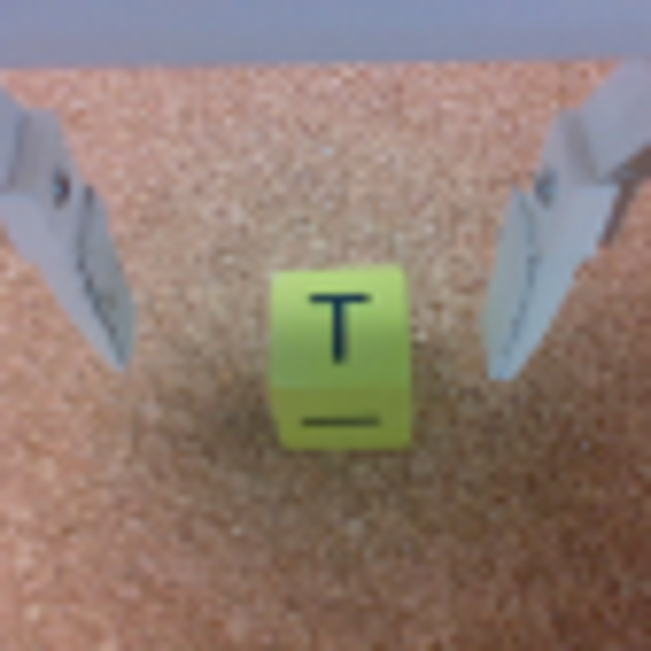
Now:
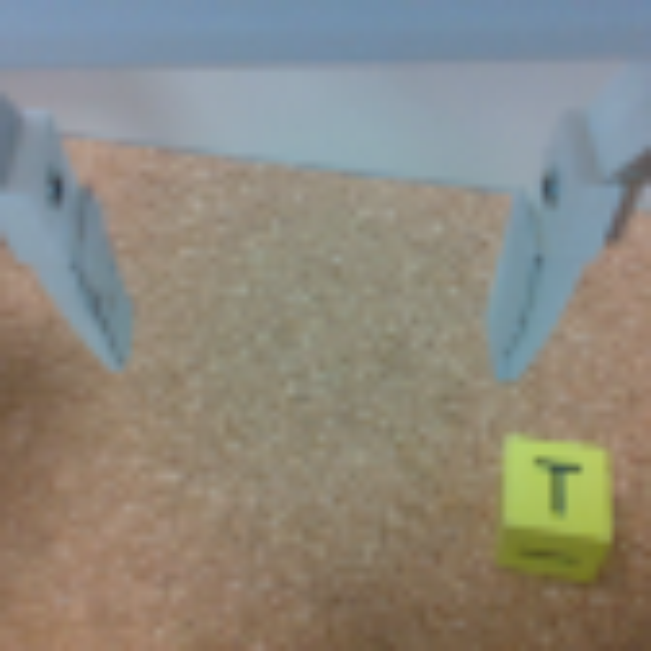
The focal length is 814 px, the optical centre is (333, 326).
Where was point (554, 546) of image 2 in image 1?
[343, 404]
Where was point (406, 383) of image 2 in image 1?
[166, 242]
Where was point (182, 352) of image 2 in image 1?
out of view
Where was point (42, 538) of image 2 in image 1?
out of view
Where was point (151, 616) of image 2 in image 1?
out of view
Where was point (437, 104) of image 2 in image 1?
out of view
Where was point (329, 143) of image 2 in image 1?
out of view
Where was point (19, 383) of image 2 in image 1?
out of view
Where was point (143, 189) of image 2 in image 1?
out of view
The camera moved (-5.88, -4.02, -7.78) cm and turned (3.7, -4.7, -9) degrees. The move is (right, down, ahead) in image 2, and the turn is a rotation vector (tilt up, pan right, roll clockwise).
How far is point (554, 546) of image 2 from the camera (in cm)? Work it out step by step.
Match in image 1: (343, 404)
Lens distortion: small
Corrected for the turn = (343, 404) rotated by (-3.7, 4.7, 9) degrees = (393, 464)
Parallax in x = 393 - 554 = -161 px
Pixels from centre = 393 - 333 = 60 px
Depth = (focal length × move right - pixels from centre × move ahead) / parallax = (814 × (-5.88) - 60 × (-7.78)) / (-161) = (-4786.32 - (-466.8)) / (-161) = -4319.52 / (-161) = 26.8 cm
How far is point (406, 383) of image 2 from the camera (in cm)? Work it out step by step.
Match in image 1: (166, 242)
Lens distortion: small
Corrected for the turn = (166, 242) rotated by (-3.7, 4.7, 9) degrees = (246, 276)
Parallax in x = 246 - 406 = -160 px
Pixels from centre = 246 - 333 = -87 px
Depth = (focal length × move right - pixels from centre × move ahead) / parallax = (814 × (-5.88) - (-87) × (-7.78)) / (-160) = (-4786.32 - 676.86) / (-160) = -5463.18 / (-160) = 34.1 cm
